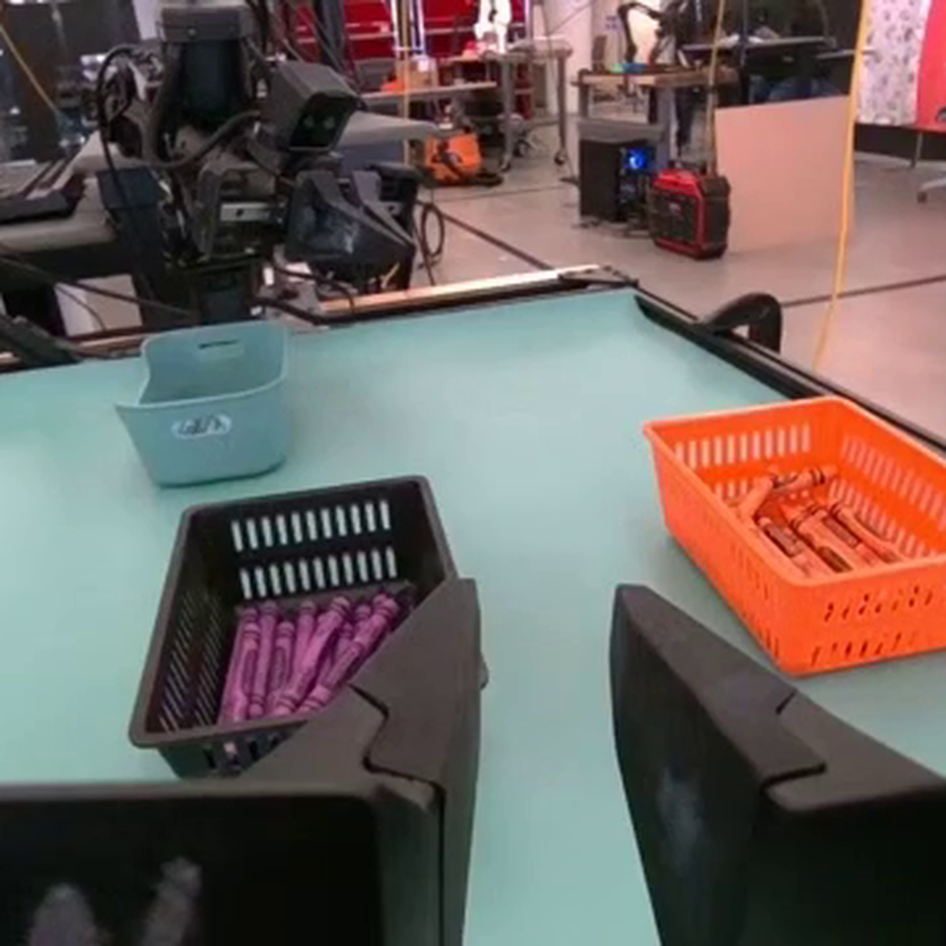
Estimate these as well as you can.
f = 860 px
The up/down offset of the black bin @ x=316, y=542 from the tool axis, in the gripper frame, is 11.4 cm down.
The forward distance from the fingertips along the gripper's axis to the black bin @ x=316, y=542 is 26.9 cm.
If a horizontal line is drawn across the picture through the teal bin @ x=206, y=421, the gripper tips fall below it.
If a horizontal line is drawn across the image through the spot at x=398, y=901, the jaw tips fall above it.
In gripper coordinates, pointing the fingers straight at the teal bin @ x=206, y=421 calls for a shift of 16.8 cm left and 9.5 cm down.
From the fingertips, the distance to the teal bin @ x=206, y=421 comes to 44.4 cm.
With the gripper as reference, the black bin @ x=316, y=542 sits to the left.
